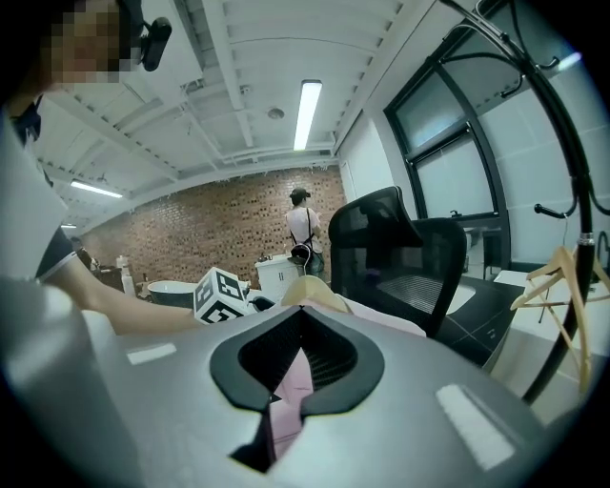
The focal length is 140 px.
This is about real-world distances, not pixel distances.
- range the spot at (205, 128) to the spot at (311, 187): 7 ft
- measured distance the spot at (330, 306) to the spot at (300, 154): 10 ft
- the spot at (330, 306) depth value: 1 ft
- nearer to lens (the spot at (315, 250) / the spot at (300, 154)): the spot at (315, 250)
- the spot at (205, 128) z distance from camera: 5 ft
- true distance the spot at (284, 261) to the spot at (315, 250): 2 ft
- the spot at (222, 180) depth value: 8 ft
